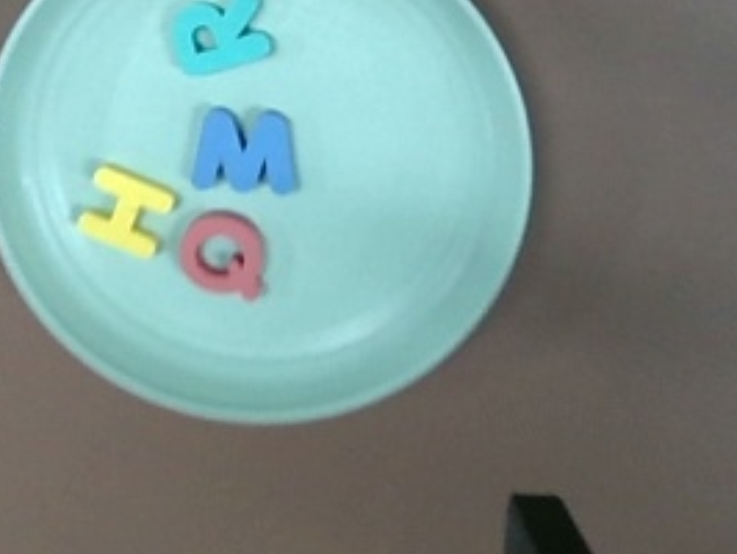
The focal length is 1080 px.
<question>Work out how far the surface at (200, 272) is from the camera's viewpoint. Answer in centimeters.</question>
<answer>41.8</answer>
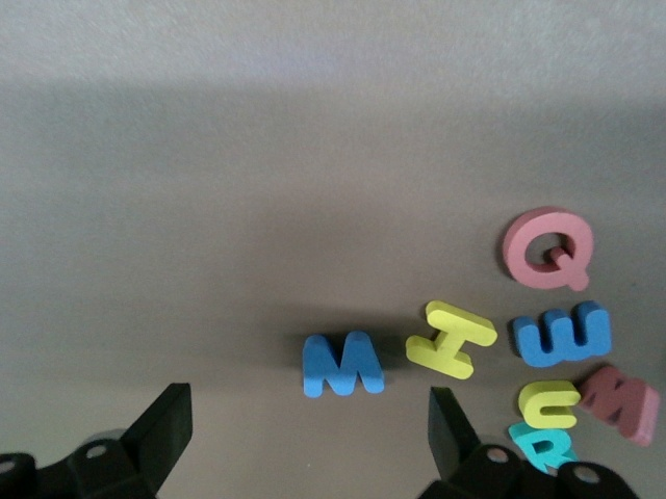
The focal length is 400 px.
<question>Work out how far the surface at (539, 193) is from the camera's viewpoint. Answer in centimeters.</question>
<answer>15.5</answer>
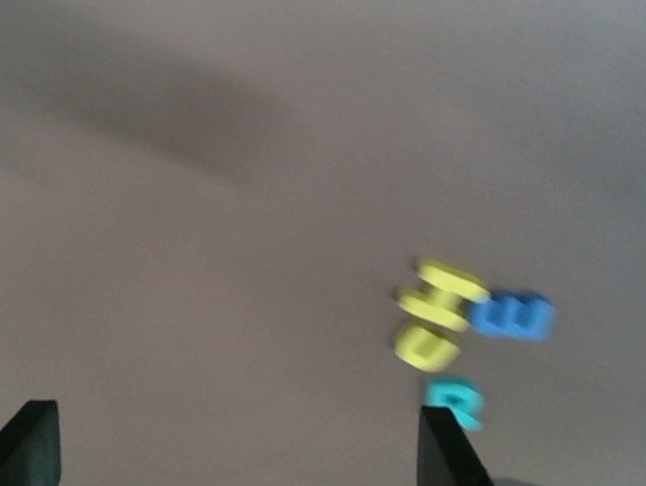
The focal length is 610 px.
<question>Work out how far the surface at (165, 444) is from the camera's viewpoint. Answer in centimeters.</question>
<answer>38.0</answer>
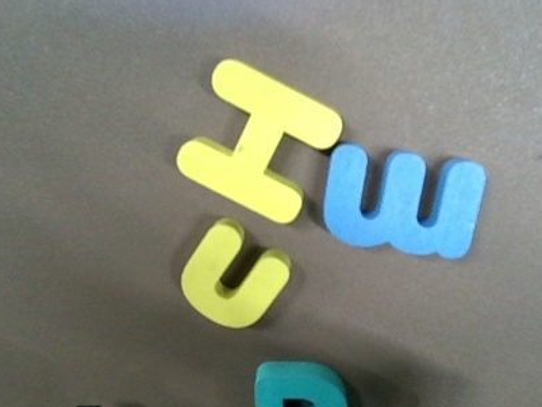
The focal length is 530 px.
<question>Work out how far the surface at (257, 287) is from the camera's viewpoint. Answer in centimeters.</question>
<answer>13.0</answer>
